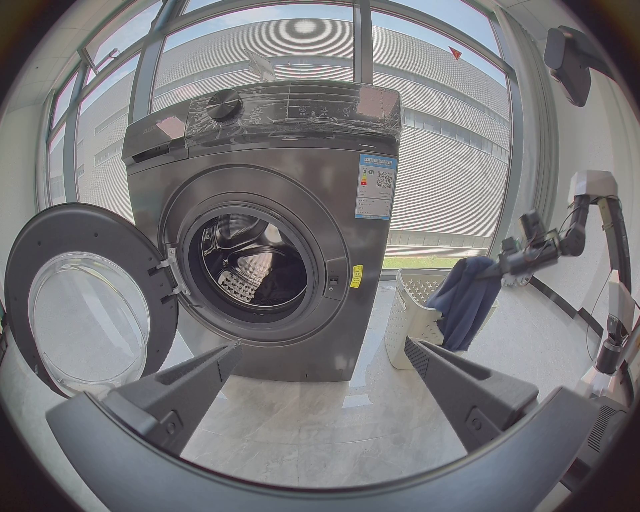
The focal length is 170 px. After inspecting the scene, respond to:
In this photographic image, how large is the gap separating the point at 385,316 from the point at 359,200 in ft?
2.596

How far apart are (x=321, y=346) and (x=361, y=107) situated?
21.24 inches

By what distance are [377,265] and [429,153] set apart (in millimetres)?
1095

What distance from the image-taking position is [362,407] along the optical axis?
46.4 centimetres

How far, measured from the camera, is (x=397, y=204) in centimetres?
106.8

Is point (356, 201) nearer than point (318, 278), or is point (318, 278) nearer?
point (356, 201)

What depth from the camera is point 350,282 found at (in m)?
0.354

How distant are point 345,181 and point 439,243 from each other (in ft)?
4.291

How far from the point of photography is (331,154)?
25.2cm

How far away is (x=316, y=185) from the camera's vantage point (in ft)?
0.901

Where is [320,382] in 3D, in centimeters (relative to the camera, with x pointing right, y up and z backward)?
(0.1, -47.0, -55.3)

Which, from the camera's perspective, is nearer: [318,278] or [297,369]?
[318,278]

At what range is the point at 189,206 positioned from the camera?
29.0 centimetres

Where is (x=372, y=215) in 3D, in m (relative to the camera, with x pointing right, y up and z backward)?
(0.094, 0.071, -0.296)

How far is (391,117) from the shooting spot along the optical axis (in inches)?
8.63

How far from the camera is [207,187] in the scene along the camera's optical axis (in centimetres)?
27.5

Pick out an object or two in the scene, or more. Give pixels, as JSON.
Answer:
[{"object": "drum", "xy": [250, 267]}]
